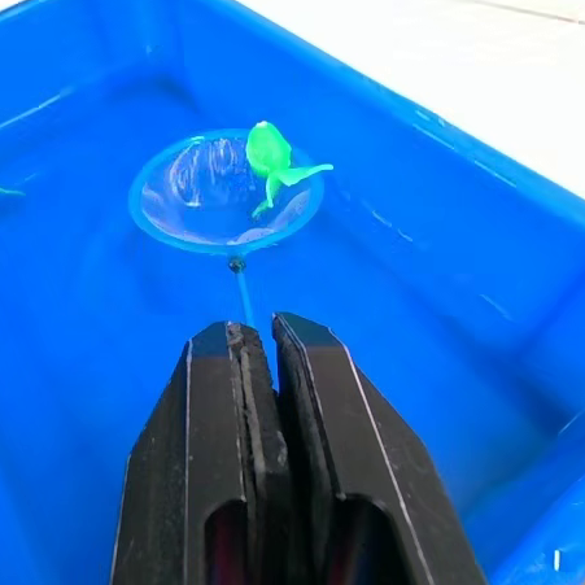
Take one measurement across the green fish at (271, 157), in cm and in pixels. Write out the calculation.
Physical size: about 2.3 cm
Endpoints: (253, 129), (289, 185)
Size in pixels = sqrt((289 - 253)^2 + (185 - 129)^2) = 67 px
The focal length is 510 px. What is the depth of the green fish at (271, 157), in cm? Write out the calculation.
Distance = focal length * physical size / size in pixels = 510 * 2.3 / 67 = 17.5 cm
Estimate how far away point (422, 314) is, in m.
0.188
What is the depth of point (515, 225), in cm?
15.1
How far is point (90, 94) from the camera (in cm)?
28.2
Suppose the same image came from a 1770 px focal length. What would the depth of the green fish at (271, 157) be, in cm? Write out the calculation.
Distance = focal length * physical size / size in pixels = 1770 * 2.3 / 67 = 60.8 cm
